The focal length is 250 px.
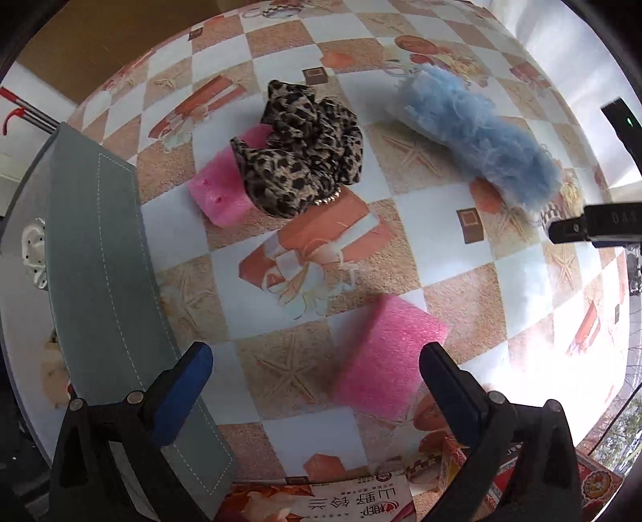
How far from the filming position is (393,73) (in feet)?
0.52

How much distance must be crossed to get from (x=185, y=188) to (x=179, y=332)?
10.9 centimetres

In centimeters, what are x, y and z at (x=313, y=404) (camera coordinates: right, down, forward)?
(-0.1, 8.8, 15.0)

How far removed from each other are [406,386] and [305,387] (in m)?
0.07

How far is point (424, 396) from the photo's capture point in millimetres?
146

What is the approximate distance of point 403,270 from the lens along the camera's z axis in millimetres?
151

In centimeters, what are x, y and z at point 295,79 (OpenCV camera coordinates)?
(-1.6, -16.5, 16.2)

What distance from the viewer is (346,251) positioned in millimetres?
154

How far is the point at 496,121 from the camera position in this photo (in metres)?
0.10

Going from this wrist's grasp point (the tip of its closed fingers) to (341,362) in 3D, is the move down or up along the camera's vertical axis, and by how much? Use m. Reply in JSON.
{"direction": "down", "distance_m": 0.022}

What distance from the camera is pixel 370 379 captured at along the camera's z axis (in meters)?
0.12

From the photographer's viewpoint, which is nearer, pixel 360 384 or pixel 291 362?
pixel 360 384

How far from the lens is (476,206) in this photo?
0.490 ft

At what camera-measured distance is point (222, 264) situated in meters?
0.16

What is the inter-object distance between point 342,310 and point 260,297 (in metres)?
0.05

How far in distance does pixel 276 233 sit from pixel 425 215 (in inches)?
3.94

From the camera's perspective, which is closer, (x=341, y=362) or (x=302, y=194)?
(x=302, y=194)

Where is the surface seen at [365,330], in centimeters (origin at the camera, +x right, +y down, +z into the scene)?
(3.0, 3.4, 14.4)

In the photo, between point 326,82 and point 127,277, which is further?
point 326,82

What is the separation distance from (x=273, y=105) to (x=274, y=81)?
19 mm

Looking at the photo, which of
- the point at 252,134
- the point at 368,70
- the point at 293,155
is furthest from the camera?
the point at 368,70

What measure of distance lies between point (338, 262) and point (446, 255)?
0.07m

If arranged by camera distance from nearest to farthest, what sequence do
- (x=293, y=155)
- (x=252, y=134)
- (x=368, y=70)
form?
(x=293, y=155)
(x=252, y=134)
(x=368, y=70)

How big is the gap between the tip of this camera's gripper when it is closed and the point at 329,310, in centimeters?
2.7

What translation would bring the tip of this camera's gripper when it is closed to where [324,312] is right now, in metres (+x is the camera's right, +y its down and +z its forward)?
(0.006, -0.010, 0.022)

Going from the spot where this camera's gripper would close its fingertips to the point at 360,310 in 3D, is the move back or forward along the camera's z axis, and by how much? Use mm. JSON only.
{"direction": "forward", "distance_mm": 21}

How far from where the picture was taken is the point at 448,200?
0.495 ft
